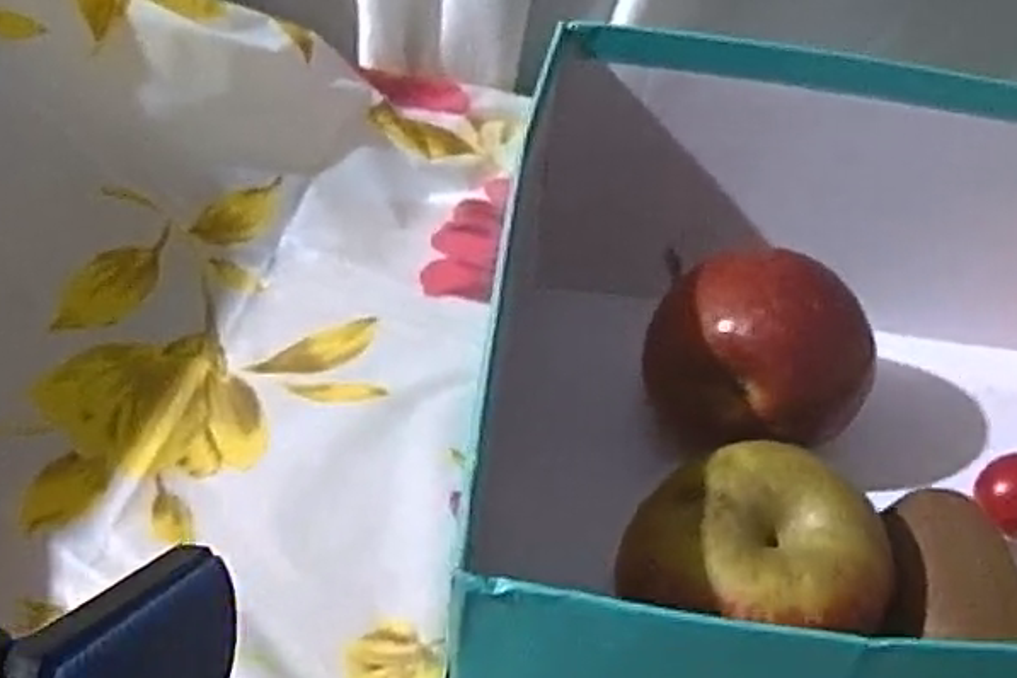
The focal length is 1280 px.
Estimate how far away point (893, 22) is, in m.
0.512
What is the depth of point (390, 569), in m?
0.348
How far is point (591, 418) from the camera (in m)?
0.403
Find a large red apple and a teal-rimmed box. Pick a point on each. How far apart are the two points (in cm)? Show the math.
Large red apple: pixel (760, 343), depth ≈ 35.3 cm
Teal-rimmed box: pixel (987, 212), depth ≈ 41.4 cm
Offset in the image plane ≈ 9.1 cm
Depth offset = 41.4 - 35.3 = 6.1 cm
Straight-line distance = √(offset in the image plane² + depth offset²) = √(9.1² + 6.1²) = 11.0 cm
